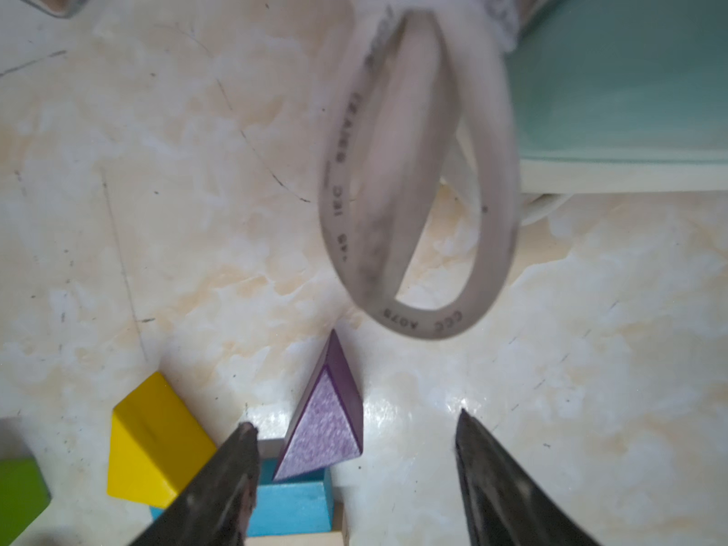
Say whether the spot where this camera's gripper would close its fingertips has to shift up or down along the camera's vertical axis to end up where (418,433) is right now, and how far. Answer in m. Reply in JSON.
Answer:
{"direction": "down", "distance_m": 0.028}

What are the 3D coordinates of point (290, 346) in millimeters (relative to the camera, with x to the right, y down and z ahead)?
(-36, 33, 149)

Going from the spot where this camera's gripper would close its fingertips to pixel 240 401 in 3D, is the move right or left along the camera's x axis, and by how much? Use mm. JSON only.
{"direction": "left", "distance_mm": 62}

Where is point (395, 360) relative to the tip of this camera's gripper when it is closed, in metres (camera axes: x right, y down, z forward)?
(0.017, -0.009, 0.054)

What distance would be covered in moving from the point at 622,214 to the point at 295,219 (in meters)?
0.142

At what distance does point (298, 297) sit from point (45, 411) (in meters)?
0.150

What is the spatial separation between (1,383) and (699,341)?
34.5 centimetres

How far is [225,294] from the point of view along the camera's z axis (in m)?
0.144

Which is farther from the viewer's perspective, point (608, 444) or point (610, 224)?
point (608, 444)

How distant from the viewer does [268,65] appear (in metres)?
0.122

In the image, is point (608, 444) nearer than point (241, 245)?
No

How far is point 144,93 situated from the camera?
0.125 metres

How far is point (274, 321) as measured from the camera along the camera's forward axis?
5.77 inches

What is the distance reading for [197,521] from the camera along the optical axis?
0.205 feet

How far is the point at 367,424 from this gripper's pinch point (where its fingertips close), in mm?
66

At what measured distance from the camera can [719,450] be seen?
6.24 inches

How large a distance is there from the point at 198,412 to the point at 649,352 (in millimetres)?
222

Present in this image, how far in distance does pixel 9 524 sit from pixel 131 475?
0.286 feet

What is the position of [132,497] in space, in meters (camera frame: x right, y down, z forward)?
(-0.102, 0.092, 0.134)

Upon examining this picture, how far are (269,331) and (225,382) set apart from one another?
0.117ft

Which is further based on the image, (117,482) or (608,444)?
(608,444)

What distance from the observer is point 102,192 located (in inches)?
5.28

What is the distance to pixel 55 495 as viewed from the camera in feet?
0.561

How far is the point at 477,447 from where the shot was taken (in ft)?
0.273

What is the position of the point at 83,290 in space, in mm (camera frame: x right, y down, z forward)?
(-136, 8, 144)
